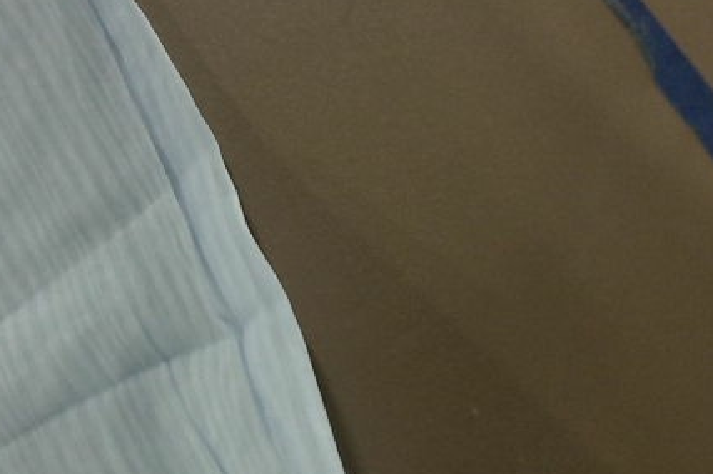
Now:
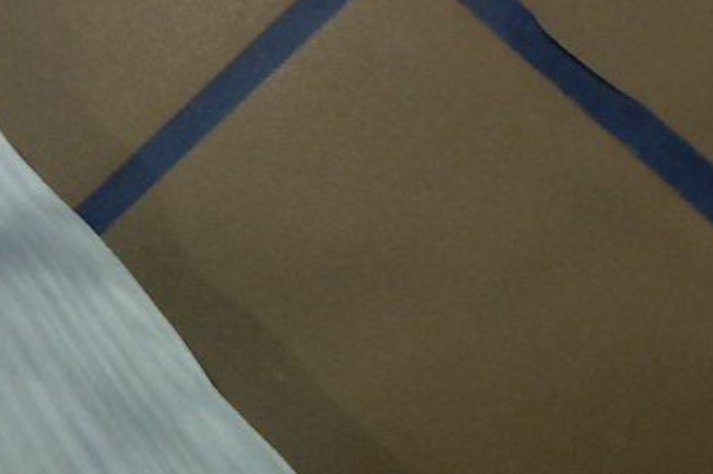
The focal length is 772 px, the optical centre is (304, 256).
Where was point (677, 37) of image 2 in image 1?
out of view
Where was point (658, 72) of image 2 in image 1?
out of view
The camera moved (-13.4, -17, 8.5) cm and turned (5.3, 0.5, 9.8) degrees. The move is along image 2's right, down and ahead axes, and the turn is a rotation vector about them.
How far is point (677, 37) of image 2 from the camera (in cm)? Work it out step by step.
In image 1: out of view, so can't triangulate
Estimated depth ≈ 17.5 cm
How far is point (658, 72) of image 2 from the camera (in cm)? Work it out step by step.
In image 1: out of view, so can't triangulate
Estimated depth ≈ 17.4 cm
